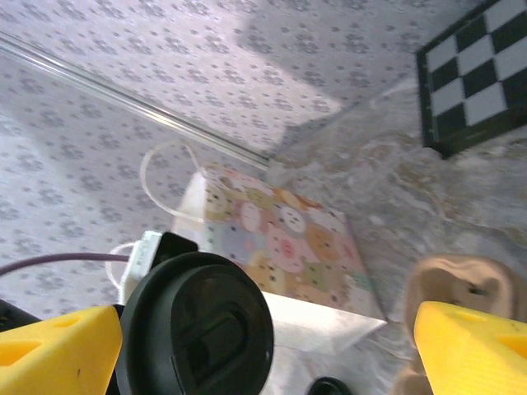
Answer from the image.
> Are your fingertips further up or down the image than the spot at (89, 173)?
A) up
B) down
B
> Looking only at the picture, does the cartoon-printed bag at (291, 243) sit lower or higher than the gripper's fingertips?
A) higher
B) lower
A
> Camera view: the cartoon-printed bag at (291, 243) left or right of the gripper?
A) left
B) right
B
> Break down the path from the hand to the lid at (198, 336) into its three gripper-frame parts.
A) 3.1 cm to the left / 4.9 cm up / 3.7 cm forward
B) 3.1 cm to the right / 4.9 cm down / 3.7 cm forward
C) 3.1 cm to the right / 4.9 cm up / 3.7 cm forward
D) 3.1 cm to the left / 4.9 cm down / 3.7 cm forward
D
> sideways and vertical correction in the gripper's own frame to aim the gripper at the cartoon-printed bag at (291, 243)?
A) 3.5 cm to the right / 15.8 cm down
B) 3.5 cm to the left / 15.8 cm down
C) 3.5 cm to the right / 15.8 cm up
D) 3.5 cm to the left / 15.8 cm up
A
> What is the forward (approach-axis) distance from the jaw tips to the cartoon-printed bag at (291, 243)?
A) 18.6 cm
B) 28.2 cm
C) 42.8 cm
B
